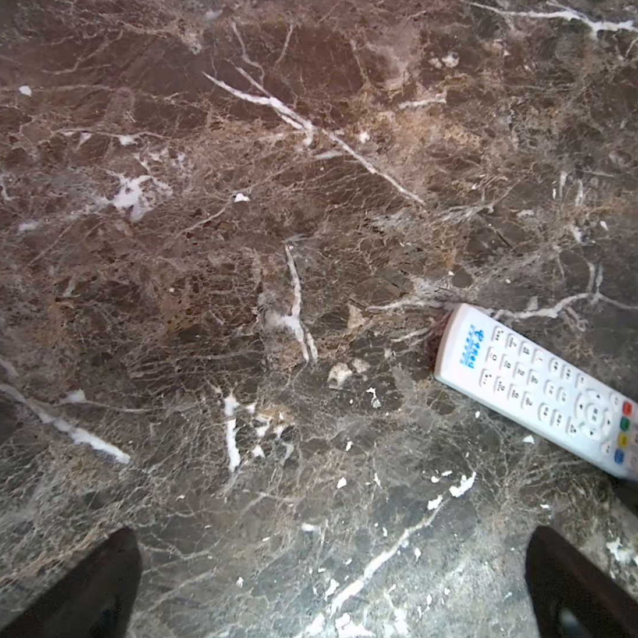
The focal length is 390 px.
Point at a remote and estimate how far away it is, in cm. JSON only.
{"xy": [493, 363], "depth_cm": 24.5}
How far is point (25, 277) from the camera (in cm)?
21.3
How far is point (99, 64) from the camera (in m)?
0.246
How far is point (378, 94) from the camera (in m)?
0.294
